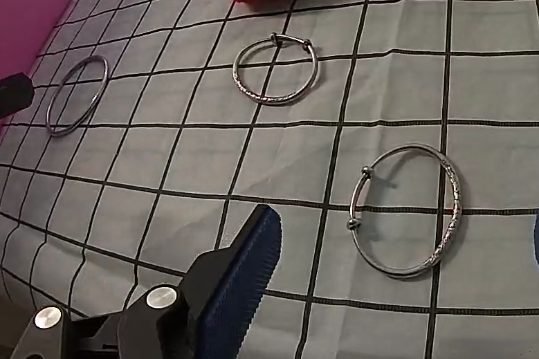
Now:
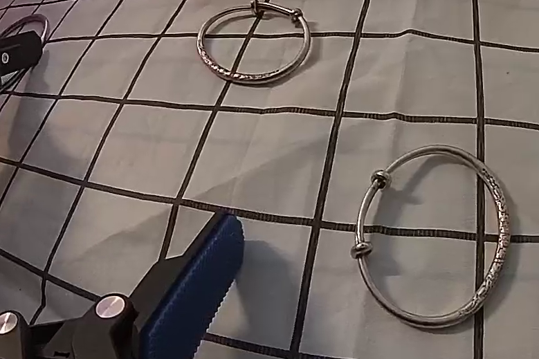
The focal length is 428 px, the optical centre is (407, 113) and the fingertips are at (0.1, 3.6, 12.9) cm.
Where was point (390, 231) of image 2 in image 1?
[375, 209]
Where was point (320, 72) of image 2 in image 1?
[326, 91]
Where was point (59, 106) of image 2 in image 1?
[131, 134]
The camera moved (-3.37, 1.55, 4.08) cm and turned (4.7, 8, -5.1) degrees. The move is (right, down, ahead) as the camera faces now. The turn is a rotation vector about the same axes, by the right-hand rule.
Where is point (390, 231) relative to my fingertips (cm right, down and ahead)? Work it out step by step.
Same point in image 1: (375, 209)
Lens distortion: small
Without the rotation = (375, 209) rotated by (-4.7, -8, 5.1) degrees = (302, 243)
Shift in x = 302 - 390 = -88 px
Pixels from centre = 302 - 407 = -105 px
Depth = (focal length * move right - pixels from centre * move ahead) / shift = (428 * (-3.37) - (-105) * 4.08) / (-88) = (-1442.36 - (-428.4)) / (-88) = -1013.96 / (-88) = 11.5 cm
Right of the camera = (x - centre x) * depth / focal length = (390 - 407) * 11.5 / 428 = -0.5 cm
Down from the camera = (y - centre y) * depth / focal length = (231 - 113) * 11.5 / 428 = 3.2 cm
Offset = (right, down, depth) - fingertips = (-0.5, 3.2, 11.5) - (0.1, 3.6, 12.9) = (-0.6, -0.4, -1.4) cm
Between the fingers? yes
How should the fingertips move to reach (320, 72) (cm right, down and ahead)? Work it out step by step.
Same point in image 1: (326, 91)
Lens distortion: small
Without the rotation = (326, 91) rotated by (-4.7, -8, 5.1) degrees = (263, 116)
Shift in x = 263 - 320 = -57 px
Pixels from centre = 263 - 407 = -144 px
Depth = (focal length * move right - pixels from centre * move ahead) / shift = (428 * (-3.37) - (-144) * 4.08) / (-57) = (-1442.36 - (-587.52)) / (-57) = -854.84 / (-57) = 15.0 cm
Right of the camera = (x - centre x) * depth / focal length = (320 - 407) * 15.0 / 428 = -3.0 cm
Down from the camera = (y - centre y) * depth / focal length = (72 - 113) * 15.0 / 428 = -1.4 cm
Offset = (right, down, depth) - fingertips = (-3.0, -1.4, 15.0) - (0.1, 3.6, 12.9) = (-3.1, -5.0, 2.1) cm
Between the fingers? no
